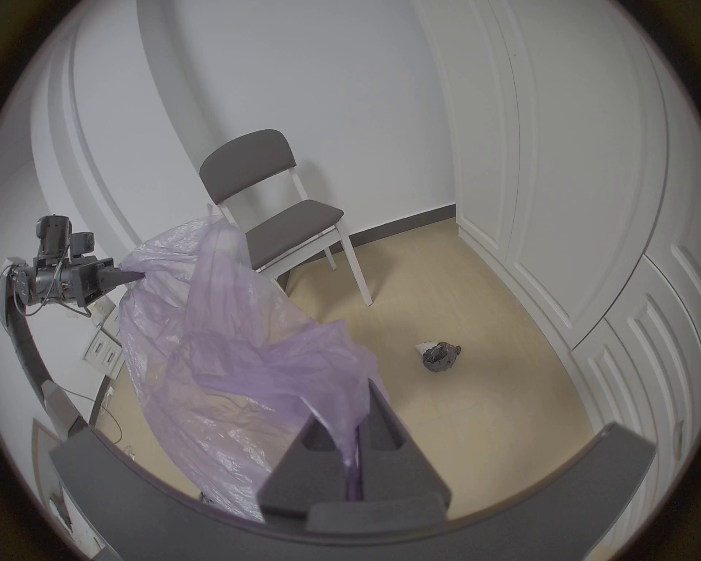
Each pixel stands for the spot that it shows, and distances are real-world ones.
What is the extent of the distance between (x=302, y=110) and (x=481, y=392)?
4.324ft

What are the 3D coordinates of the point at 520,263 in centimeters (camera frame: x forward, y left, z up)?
(51.7, -59.2, 6.2)

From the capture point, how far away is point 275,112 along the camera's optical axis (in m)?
0.680

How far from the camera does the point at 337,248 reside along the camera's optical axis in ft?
3.927

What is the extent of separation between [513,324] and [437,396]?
1.242 feet

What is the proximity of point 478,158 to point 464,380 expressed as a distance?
0.771 m

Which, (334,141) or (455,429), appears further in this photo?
(334,141)

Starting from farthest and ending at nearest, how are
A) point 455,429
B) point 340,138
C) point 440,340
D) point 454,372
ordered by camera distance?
point 340,138
point 440,340
point 454,372
point 455,429

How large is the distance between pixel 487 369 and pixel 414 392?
244 millimetres

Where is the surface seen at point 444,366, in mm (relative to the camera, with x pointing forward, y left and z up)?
(441, -250, -225)

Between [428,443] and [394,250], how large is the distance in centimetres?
91.6

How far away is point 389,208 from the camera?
1.070 meters

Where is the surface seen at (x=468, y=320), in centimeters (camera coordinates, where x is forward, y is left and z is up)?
(62.0, -43.5, -14.7)

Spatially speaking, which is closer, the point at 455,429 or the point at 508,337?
the point at 455,429

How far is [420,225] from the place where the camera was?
114.3 cm

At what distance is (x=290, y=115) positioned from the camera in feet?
2.305

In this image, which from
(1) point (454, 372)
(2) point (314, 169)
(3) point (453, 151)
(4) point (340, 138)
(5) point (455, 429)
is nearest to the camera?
(5) point (455, 429)

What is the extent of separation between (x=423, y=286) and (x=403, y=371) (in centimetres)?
38.6

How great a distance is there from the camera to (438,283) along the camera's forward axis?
0.790 metres

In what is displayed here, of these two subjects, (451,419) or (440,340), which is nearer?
(451,419)

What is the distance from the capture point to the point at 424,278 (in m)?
0.841

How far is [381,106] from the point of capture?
27.94 inches

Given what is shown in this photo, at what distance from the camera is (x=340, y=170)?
90.7 centimetres
